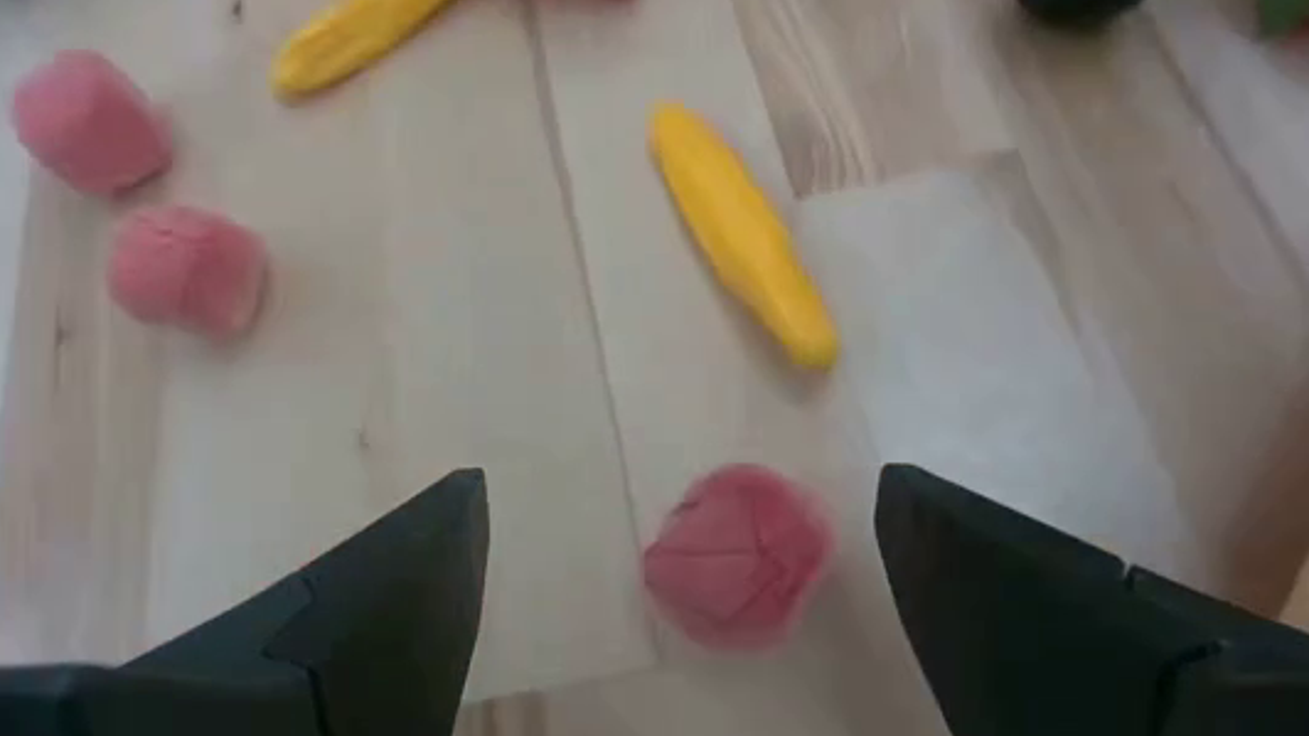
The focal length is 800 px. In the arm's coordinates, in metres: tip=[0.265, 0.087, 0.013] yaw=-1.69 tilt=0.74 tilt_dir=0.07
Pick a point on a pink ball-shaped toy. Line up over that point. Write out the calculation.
Pink ball-shaped toy: pixel (739, 552)
Going straight down, the gripper lands at: (692, 509)
Offset right in the picture ≈ 0.007 m
Offset up in the picture ≈ -0.006 m
Picture right, in the arm's axes = (cos(yaw), sin(yaw)) = (cos(-1.69), sin(-1.69)) = (-0.119, -0.993)
Picture up, in the arm's axes = (-sin(yaw), cos(yaw)) = (0.993, -0.119)
Move = offset right × picture right + offset up × picture up = 0.007 × (-0.119, -0.993) + (-0.006) × (0.993, -0.119) = (-0.007, -0.006) m
New position = tip + move = (0.265, 0.087) + (-0.007, -0.006) = (0.258, 0.081) m
Distance to move = √((-0.007)² + (-0.006)²) = 0.009 m
Lined up before moving (within 0.02 m)? 0.009 < 0.02, so yes
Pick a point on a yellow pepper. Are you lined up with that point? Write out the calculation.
Yellow pepper: pixel (729, 215)
Going straight down, the gripper lands at: (692, 509)
Offset right in the picture ≈ 0.008 m
Offset up in the picture ≈ 0.057 m
Picture right, in the arm's axes = (cos(yaw), sin(yaw)) = (cos(-1.69), sin(-1.69)) = (-0.119, -0.993)
Picture up, in the arm's axes = (-sin(yaw), cos(yaw)) = (0.993, -0.119)
Move = offset right × picture right + offset up × picture up = 0.008 × (-0.119, -0.993) + 0.057 × (0.993, -0.119) = (0.056, -0.015) m
New position = tip + move = (0.265, 0.087) + (0.056, -0.015) = (0.321, 0.072) m
Distance to move = √(0.056² + (-0.015)²) = 0.058 m
Lined up (within 0.02 m)? 0.058 ≥ 0.02, so no
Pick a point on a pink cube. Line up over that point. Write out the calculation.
Pink cube: pixel (89, 124)
Going straight down, the gripper lands at: (692, 509)
Offset right in the picture ≈ -0.130 m
Offset up in the picture ≈ 0.089 m
Picture right, in the arm's axes = (cos(yaw), sin(yaw)) = (cos(-1.69), sin(-1.69)) = (-0.119, -0.993)
Picture up, in the arm's axes = (-sin(yaw), cos(yaw)) = (0.993, -0.119)
Move = offset right × picture right + offset up × picture up = -0.130 × (-0.119, -0.993) + 0.089 × (0.993, -0.119) = (0.104, 0.118) m
New position = tip + move = (0.265, 0.087) + (0.104, 0.118) = (0.369, 0.205) m
Distance to move = √(0.104² + 0.118²) = 0.157 m
Lined up before moving (within 0.02 m)? 0.157 ≥ 0.02, so no
